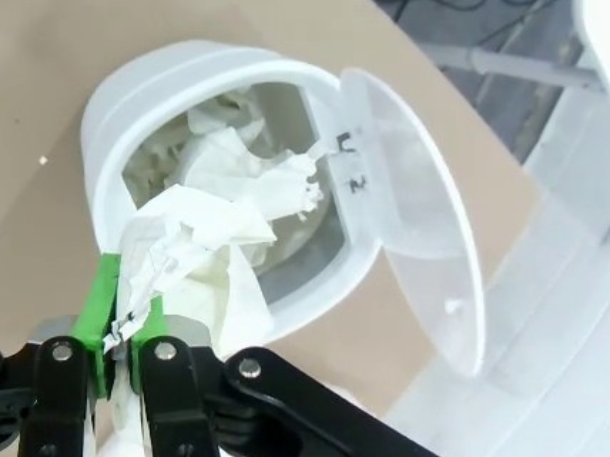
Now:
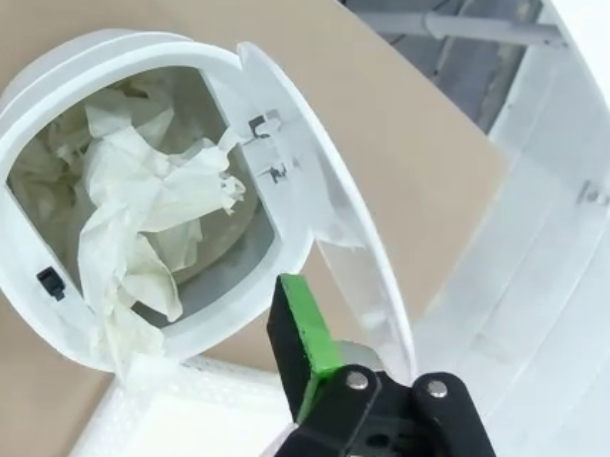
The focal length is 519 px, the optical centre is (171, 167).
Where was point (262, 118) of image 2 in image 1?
[349, 135]
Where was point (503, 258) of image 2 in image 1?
[525, 295]
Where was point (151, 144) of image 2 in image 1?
[246, 146]
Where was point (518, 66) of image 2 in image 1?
[553, 106]
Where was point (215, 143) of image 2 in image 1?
[301, 152]
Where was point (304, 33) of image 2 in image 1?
[371, 61]
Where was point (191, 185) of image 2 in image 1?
[280, 188]
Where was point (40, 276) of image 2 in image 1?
hidden
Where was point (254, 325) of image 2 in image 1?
[298, 329]
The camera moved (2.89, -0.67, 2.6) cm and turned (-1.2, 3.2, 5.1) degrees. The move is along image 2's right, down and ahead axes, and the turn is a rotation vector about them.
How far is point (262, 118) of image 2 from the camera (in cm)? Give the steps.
Same point in image 1: (349, 135)
Lens distortion: too large to triangulate
Estimated depth ~ 20.4 cm
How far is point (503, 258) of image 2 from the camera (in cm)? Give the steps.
Same point in image 1: (525, 295)
Lens distortion: too large to triangulate
Estimated depth ~ 126.4 cm
